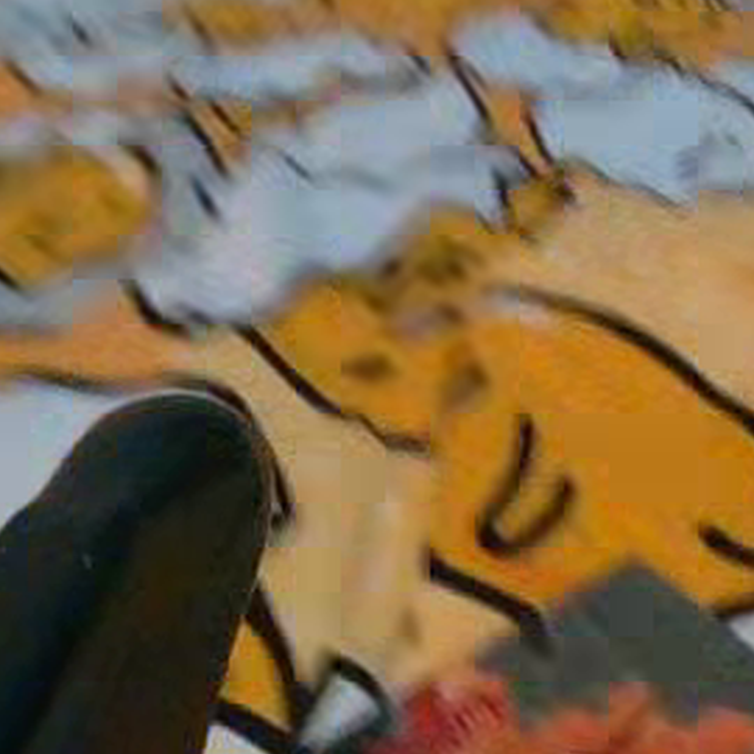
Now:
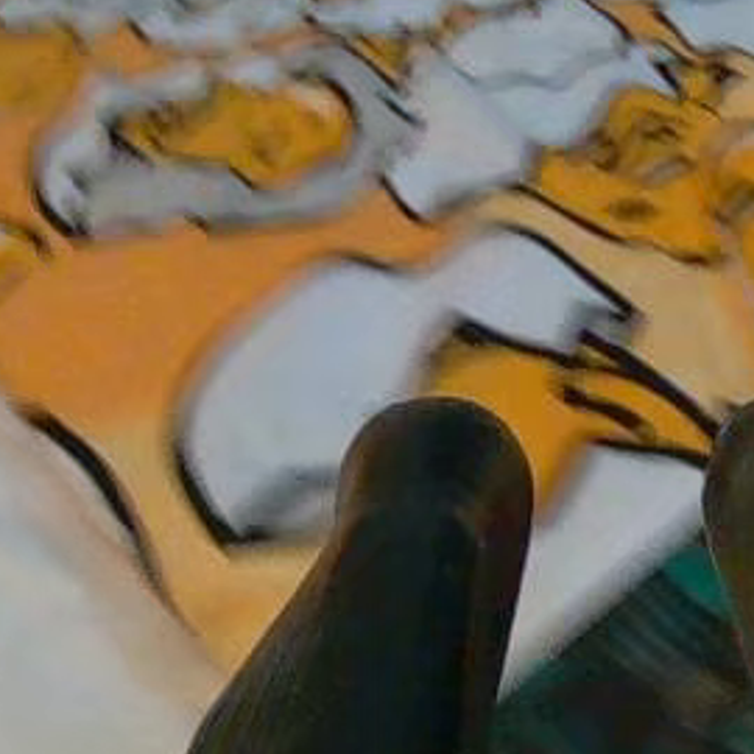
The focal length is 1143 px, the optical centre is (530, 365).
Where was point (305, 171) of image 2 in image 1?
[74, 267]
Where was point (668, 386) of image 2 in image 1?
[274, 626]
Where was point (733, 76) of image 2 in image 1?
[570, 201]
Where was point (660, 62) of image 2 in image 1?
[501, 174]
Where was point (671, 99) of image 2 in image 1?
[490, 223]
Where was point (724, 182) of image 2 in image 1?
[461, 357]
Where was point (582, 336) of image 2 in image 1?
hidden
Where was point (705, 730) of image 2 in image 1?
out of view
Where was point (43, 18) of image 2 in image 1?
out of view
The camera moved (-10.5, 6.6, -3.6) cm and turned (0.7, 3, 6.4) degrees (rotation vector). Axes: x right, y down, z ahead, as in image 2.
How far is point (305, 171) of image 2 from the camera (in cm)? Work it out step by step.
Same point in image 1: (74, 267)
Lens distortion: small
Without the rotation = (74, 267) rotated by (-0.7, -3, -6.4) degrees = (-4, 335)
Disparity in x = -4 − 305 = -309 px
Pixels from centre = -4 − 530 = -534 px
Depth = (focal length × move right − pixels from centre × move ahead) / disparity = (1143 × (-10.5) − (-534) × (-3.6)) / (-309) = (-12001.5 − 1922.4) / (-309) = -13923.9 / (-309) = 45.1 cm
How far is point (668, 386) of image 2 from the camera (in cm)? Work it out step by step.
Same point in image 1: (274, 626)
Lens distortion: small
Without the rotation = (274, 626) rotated by (-0.7, -3, -6.4) degrees = (242, 675)
Disparity in x = 242 − 668 = -426 px
Pixels from centre = 242 − 530 = -288 px
Depth = (focal length × move right − pixels from centre × move ahead) / disparity = (1143 × (-10.5) − (-288) × (-3.6)) / (-426) = (-12001.5 − 1036.8) / (-426) = -13038.3 / (-426) = 30.6 cm
